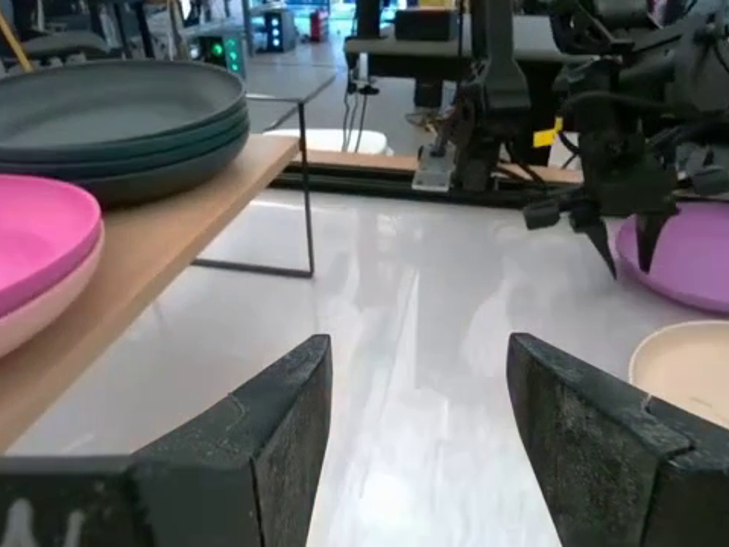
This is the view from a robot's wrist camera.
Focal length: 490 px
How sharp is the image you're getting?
Somewhat soft, especially in the background

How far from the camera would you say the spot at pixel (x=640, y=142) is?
41.1 centimeters

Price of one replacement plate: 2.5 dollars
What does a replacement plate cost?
One replacement plate costs 2.5 dollars.

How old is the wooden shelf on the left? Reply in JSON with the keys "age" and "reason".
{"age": null, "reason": "The shelf's age can't be told from a photo."}

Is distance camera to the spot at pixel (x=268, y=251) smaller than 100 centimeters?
yep

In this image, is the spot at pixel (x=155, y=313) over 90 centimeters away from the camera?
nope

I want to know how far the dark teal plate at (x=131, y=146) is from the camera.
28.1 centimeters

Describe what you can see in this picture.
Looking out between my two dark gripper fingers, I see a glossy white tabletop with a wooden shelf of stacked pink and dark green plates on the left, and a purple plate, a cream dish and another robotic gripper on the right.

